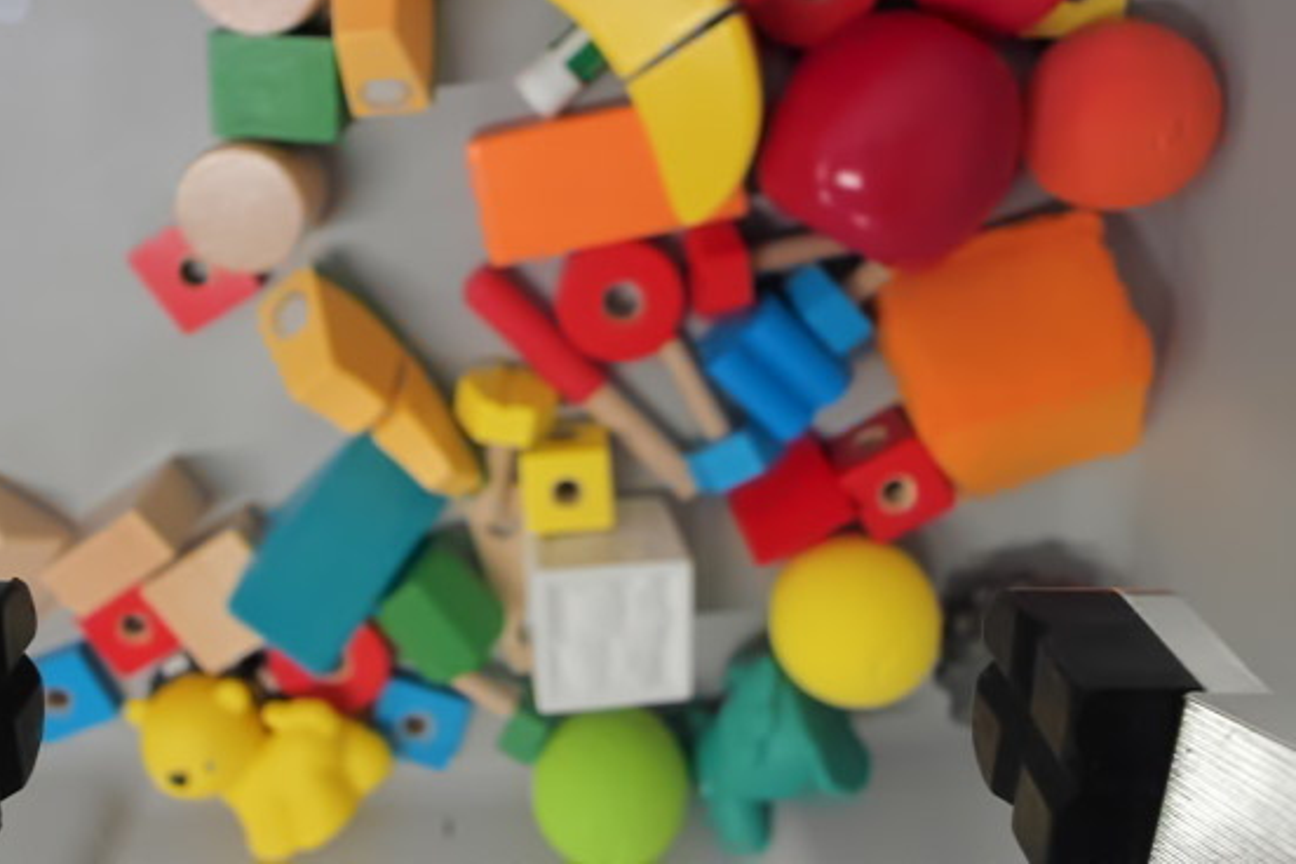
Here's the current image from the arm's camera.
<question>Want the bin located at (52, 243) closer to the image centre? Push it from which side, left or right?</question>
<answer>Left.</answer>
<question>Of the two upright gridlines in a rule-of-thirds overlay, which one, left or right, is closer to the teal block located at (334, 545)?</question>
<answer>Left.</answer>
<question>After img = np.flipud(img), which side of the teal block located at (334, 545) is the orange foam cube located at (1015, 353) on, right or left?</question>
<answer>Right.</answer>
<question>In standard image pixel coordinates, would the check x(the green ball located at (611, 787)) < x(the dark red ball located at (891, 137)) pass?</question>
<answer>Yes.</answer>
<question>In Hebrew reading order, which of the orange block located at (569, 184) or the yellow bear would be read last?</question>
<answer>The yellow bear.</answer>
<question>If this photo were turned upside down, would the yellow ball located at (855, 623) show up to the right or left of the yellow bear?</question>
<answer>Left.</answer>
